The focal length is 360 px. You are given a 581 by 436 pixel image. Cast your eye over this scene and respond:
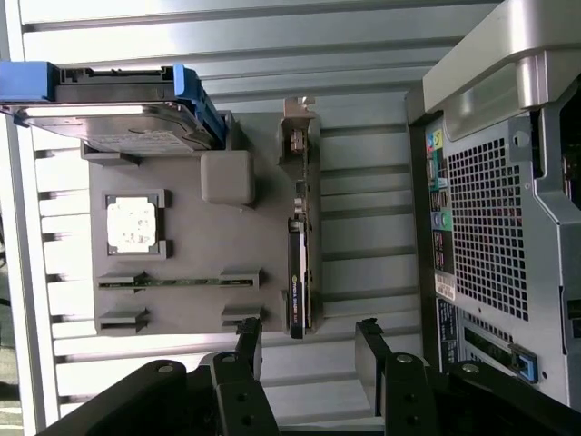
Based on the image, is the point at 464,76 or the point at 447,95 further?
the point at 447,95

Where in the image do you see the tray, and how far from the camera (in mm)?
(210, 246), 339 mm

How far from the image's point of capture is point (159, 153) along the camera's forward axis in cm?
31.3

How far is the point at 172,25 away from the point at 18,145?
0.188m

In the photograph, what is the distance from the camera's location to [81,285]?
345 mm

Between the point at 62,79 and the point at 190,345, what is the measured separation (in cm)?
25.6

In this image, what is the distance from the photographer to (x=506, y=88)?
0.208 metres

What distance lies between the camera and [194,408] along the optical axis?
0.095m

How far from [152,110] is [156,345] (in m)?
0.245

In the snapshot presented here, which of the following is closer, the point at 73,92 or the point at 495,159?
the point at 73,92

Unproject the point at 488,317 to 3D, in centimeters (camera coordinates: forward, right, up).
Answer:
(24.7, 13.9, -6.6)

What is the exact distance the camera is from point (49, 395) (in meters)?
0.348

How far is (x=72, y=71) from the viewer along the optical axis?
18.7 cm

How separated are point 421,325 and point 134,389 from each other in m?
0.302

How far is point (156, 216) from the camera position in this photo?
32.3 cm

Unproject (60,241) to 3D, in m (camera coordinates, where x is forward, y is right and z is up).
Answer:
(0.344, -0.223, -0.018)

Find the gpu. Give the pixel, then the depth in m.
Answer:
(300, 246), 0.264 m

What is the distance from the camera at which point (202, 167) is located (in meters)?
0.200
